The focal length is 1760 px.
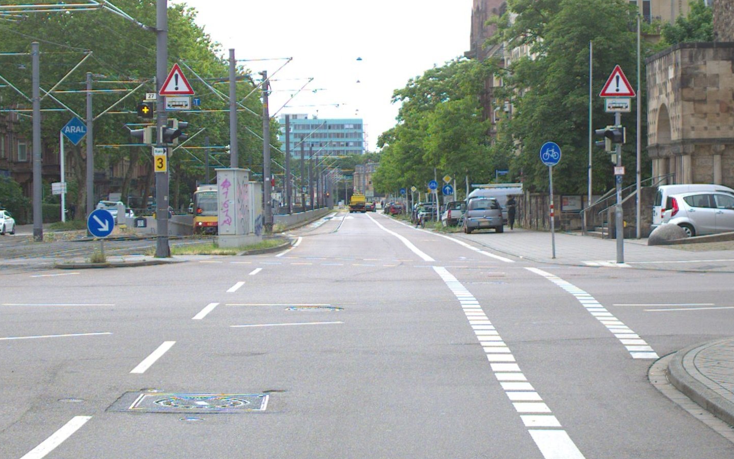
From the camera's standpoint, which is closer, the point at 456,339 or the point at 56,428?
the point at 56,428

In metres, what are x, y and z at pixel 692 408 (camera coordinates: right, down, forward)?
(2.50, 1.36, 13.48)

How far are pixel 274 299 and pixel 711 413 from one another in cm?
1235

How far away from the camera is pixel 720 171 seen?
206ft

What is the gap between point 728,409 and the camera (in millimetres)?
12891

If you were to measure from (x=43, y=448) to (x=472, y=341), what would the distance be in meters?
8.18

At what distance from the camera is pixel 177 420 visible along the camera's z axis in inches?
496

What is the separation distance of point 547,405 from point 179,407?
2.82 metres

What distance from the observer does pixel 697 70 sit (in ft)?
205

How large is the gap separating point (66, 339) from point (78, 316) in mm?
3015

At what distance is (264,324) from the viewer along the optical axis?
20505 millimetres

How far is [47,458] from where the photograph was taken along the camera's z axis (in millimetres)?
10580

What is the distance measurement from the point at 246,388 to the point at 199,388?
15.4 inches

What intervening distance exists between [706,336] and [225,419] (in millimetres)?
7949

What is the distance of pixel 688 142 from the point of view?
2525 inches

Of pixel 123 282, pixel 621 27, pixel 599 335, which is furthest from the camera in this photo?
pixel 621 27

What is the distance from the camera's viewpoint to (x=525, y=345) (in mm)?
17998

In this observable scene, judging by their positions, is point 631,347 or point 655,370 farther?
point 631,347

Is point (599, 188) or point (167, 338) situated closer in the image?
point (167, 338)

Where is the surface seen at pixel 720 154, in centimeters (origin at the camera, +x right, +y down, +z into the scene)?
(1266, -267, 6282)

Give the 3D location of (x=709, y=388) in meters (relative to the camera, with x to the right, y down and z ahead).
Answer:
(2.72, 1.26, 14.00)

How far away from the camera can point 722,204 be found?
179 feet

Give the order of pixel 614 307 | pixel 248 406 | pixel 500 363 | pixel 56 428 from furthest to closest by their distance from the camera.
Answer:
pixel 614 307, pixel 500 363, pixel 248 406, pixel 56 428
